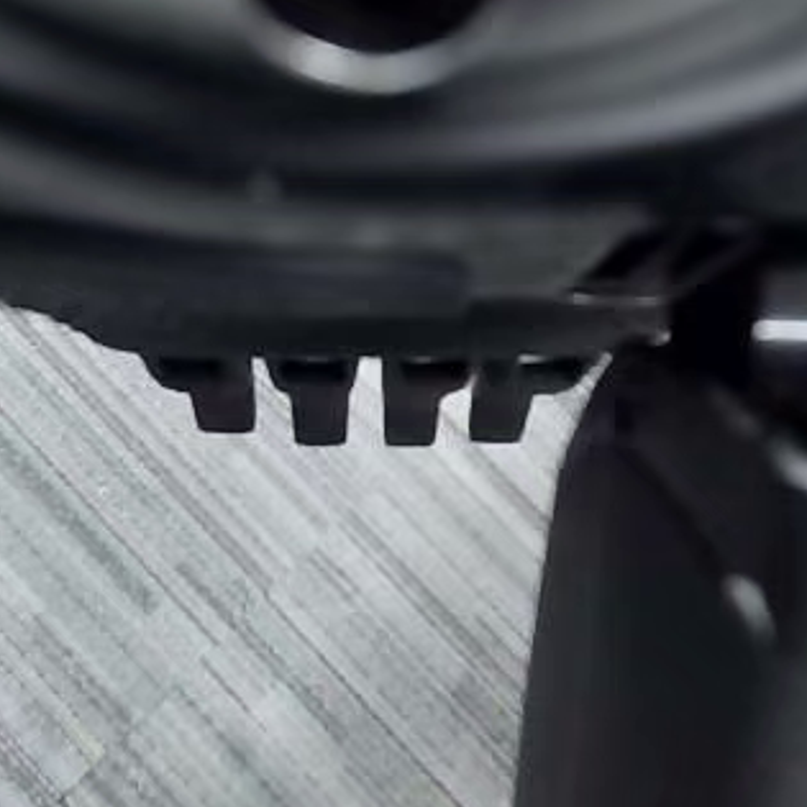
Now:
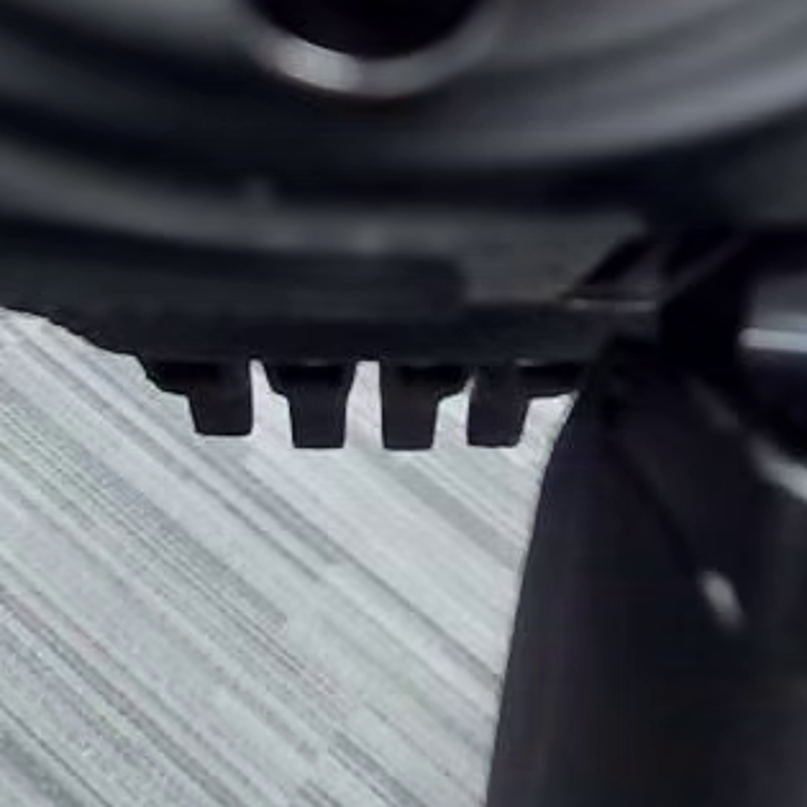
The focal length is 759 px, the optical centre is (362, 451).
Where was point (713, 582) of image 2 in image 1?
on the gripper
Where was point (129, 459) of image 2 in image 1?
hidden
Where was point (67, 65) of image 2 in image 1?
on the gripper
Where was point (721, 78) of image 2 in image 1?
moved
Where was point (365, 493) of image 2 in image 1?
hidden
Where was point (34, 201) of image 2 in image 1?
on the gripper
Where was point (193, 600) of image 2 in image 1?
hidden
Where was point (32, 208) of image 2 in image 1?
on the gripper
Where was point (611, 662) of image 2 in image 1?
on the gripper
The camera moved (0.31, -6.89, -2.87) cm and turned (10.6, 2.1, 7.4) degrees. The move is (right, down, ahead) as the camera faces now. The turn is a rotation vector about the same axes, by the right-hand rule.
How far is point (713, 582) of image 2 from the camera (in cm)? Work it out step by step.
In image 1: it moves with the camera, so can't triangulate
Depth by eye ≈ 4.7 cm
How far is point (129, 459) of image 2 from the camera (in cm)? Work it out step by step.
In image 1: hidden, so can't triangulate
Depth by eye ≈ 73.0 cm
